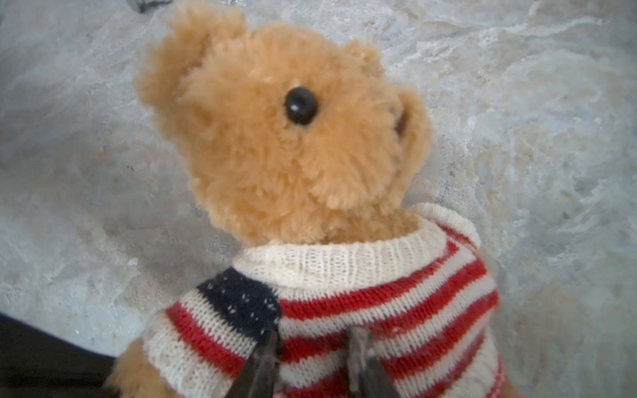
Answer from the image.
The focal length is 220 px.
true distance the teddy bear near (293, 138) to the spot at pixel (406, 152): 4.9 cm
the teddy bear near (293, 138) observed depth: 8.7 cm
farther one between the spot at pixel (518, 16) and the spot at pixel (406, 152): the spot at pixel (518, 16)
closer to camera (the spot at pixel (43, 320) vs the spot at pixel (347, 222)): the spot at pixel (347, 222)
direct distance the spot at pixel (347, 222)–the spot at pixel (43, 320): 27.2 cm
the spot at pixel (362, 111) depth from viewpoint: 8.5 cm
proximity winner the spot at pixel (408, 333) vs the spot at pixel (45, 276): the spot at pixel (408, 333)
